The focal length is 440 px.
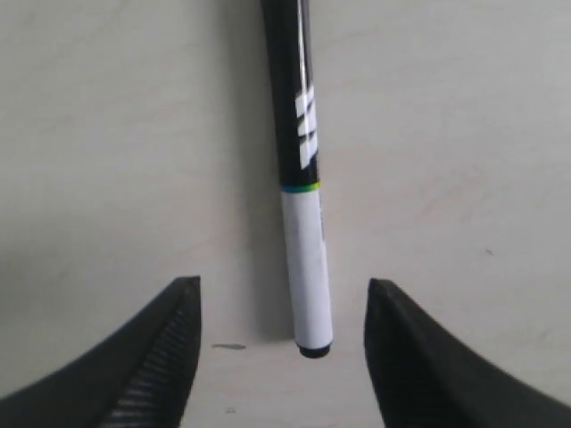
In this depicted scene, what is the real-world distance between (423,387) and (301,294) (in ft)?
0.30

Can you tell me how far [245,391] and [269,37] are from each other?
144 mm

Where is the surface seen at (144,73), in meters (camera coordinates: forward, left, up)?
(0.150, 0.048, 0.041)

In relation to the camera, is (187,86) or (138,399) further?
(187,86)

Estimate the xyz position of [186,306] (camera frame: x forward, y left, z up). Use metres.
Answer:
(0.101, 0.022, -0.026)

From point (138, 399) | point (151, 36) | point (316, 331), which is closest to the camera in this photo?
point (138, 399)

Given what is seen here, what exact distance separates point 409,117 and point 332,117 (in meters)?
0.03

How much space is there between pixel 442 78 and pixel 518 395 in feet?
0.39

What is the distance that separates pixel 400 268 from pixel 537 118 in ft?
0.25

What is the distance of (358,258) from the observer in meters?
0.18

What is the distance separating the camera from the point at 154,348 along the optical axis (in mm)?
81

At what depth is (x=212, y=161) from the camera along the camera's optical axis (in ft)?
0.53

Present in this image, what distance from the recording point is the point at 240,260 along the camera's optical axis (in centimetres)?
17.3

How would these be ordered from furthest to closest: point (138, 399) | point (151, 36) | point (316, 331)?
point (316, 331)
point (151, 36)
point (138, 399)

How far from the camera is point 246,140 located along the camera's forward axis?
6.30 inches

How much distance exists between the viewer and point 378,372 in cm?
10.7

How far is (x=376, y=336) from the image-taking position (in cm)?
10.8

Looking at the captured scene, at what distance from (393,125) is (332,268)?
0.201ft

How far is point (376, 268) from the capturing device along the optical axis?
0.588 feet

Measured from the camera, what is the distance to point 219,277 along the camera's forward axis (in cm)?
17.4

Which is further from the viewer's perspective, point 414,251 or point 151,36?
point 414,251

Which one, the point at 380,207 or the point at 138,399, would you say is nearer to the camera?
the point at 138,399

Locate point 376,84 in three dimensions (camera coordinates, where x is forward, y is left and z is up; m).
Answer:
(0.158, -0.033, 0.040)
